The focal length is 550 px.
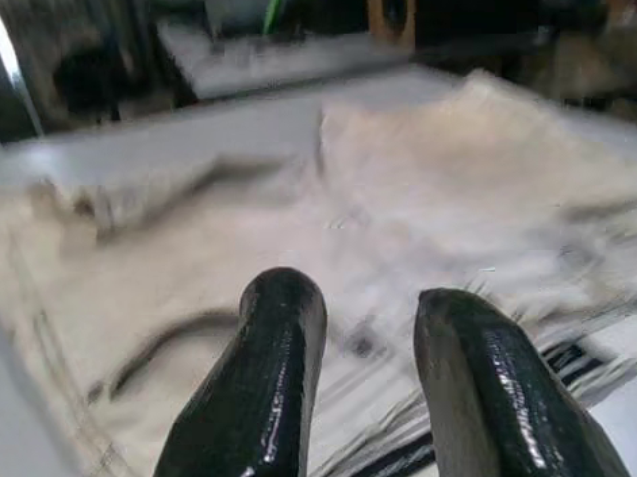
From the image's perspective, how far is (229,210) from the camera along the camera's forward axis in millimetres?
438

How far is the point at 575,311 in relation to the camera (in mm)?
291

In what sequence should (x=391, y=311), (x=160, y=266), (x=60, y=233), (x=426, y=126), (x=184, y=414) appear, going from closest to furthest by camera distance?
(x=184, y=414), (x=391, y=311), (x=160, y=266), (x=60, y=233), (x=426, y=126)

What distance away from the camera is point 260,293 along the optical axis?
8.5 centimetres

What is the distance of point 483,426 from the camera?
0.212 feet

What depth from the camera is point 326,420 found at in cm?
23.7

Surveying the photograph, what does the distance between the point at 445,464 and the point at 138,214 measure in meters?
0.379

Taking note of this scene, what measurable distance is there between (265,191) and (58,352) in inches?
8.17

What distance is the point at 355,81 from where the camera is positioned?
0.821 m

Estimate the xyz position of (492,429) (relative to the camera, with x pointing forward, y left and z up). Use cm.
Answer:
(6.3, -2.0, -2.2)

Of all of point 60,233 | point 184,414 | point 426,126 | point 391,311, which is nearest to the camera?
point 184,414

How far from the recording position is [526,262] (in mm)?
330

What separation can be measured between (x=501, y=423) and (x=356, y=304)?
24.0 centimetres

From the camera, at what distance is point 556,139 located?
517mm

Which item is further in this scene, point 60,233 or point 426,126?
point 426,126

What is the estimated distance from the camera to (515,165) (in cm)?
47.2

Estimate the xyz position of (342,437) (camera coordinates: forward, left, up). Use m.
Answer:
(0.229, -0.010, -0.083)

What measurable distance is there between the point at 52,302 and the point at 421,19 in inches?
31.99

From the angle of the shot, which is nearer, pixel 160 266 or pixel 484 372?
pixel 484 372

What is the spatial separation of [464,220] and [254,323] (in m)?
0.332

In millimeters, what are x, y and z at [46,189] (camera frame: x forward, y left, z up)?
(489, 239, 43)

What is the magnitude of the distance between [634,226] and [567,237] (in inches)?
2.06

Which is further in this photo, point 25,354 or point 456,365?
point 25,354
